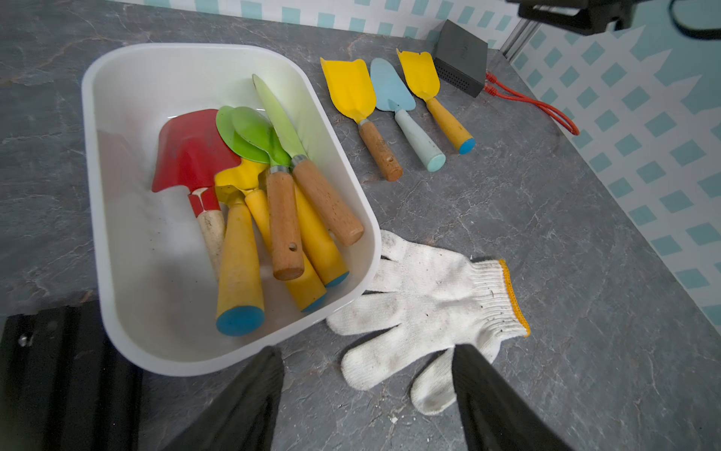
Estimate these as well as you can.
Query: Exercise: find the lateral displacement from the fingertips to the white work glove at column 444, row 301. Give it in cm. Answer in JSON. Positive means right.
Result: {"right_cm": 8.0}
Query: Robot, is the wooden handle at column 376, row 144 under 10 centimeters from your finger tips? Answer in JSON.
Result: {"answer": false}
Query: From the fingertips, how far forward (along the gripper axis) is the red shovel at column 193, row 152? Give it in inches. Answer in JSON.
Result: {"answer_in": 5.8}
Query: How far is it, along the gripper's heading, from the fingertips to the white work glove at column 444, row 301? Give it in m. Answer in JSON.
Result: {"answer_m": 0.127}
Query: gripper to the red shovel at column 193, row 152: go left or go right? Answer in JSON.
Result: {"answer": "left"}
